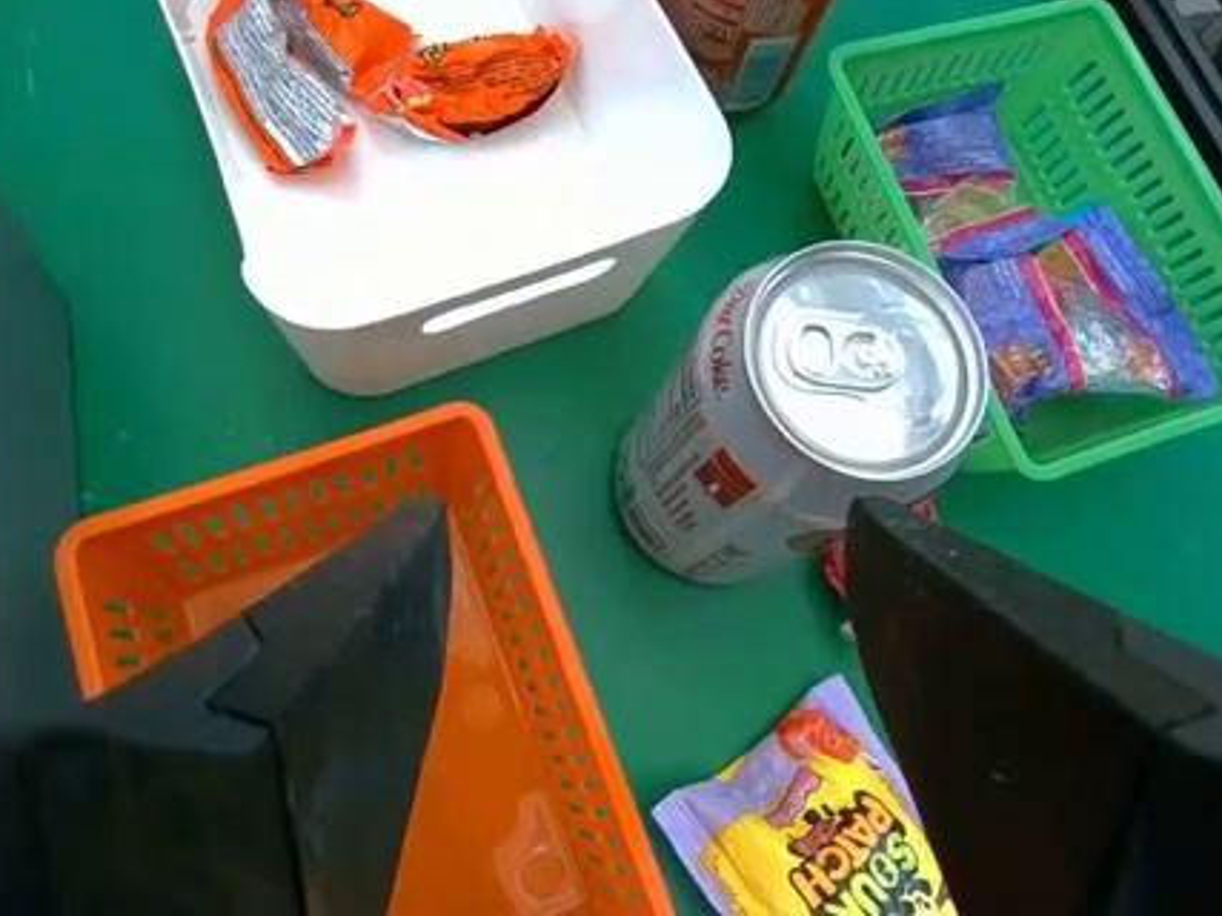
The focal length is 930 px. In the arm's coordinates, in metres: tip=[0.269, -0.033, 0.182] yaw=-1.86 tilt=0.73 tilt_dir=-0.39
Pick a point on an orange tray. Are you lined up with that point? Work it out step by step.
Orange tray: pixel (482, 719)
Spot straight below the gripper: (550, 666)
Gap right in the picture ≈ -0.016 m
Gap up in the picture ≈ -0.011 m
Picture right, in the arm's axes = (cos(yaw), sin(yaw)) = (cos(-1.86), sin(-1.86)) = (-0.285, -0.958)
Picture up, in the arm's axes = (-sin(yaw), cos(yaw)) = (0.958, -0.285)
Move = gap right · picture right + gap up · picture up = -0.016 · (-0.285, -0.958) + (-0.011) · (0.958, -0.285) = (-0.006, 0.018) m
Goal = tip + move = (0.269, -0.033) + (-0.006, 0.018) = (0.263, -0.015) m
Length of the move = √((-0.006)² + 0.018²) = 0.019 m
Lined up (within 0.02 m)? 0.019 < 0.02, so yes
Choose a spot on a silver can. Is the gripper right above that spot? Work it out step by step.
Silver can: pixel (808, 445)
Spot straight below the gripper: (550, 666)
Gap right in the picture ≈ 0.046 m
Gap up in the picture ≈ 0.037 m
Picture right, in the arm's axes = (cos(yaw), sin(yaw)) = (cos(-1.86), sin(-1.86)) = (-0.285, -0.958)
Picture up, in the arm's axes = (-sin(yaw), cos(yaw)) = (0.958, -0.285)
Move = gap right · picture right + gap up · picture up = 0.046 · (-0.285, -0.958) + 0.037 · (0.958, -0.285) = (0.022, -0.055) m
Goal = tip + move = (0.269, -0.033) + (0.022, -0.055) = (0.291, -0.088) m
Length of the move = √(0.022² + (-0.055)²) = 0.059 m
Lined up (within 0.02 m)? 0.059 ≥ 0.02, so no
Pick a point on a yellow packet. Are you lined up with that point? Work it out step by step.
Yellow packet: pixel (819, 817)
Spot straight below the gripper: (550, 666)
Gap right in the picture ≈ 0.079 m
Gap up in the picture ≈ -0.038 m
Picture right, in the arm's axes = (cos(yaw), sin(yaw)) = (cos(-1.86), sin(-1.86)) = (-0.285, -0.958)
Picture up, in the arm's axes = (-sin(yaw), cos(yaw)) = (0.958, -0.285)
Move = gap right · picture right + gap up · picture up = 0.079 · (-0.285, -0.958) + (-0.038) · (0.958, -0.285) = (-0.059, -0.065) m
Goal = tip + move = (0.269, -0.033) + (-0.059, -0.065) = (0.210, -0.098) m
Length of the move = √((-0.059)² + (-0.065)²) = 0.088 m
Lined up (within 0.02 m)? 0.088 ≥ 0.02, so no
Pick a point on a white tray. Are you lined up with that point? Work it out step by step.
White tray: pixel (502, 227)
Spot straight below the gripper: (550, 666)
Gap right in the picture ≈ -0.014 m
Gap up in the picture ≈ 0.153 m
Picture right, in the arm's axes = (cos(yaw), sin(yaw)) = (cos(-1.86), sin(-1.86)) = (-0.285, -0.958)
Picture up, in the arm's axes = (-sin(yaw), cos(yaw)) = (0.958, -0.285)
Move = gap right · picture right + gap up · picture up = -0.014 · (-0.285, -0.958) + 0.153 · (0.958, -0.285) = (0.151, -0.030) m
Goal = tip + move = (0.269, -0.033) + (0.151, -0.030) = (0.420, -0.063) m
Length of the move = √(0.151² + (-0.030)²) = 0.154 m
Lined up (within 0.02 m)? 0.154 ≥ 0.02, so no
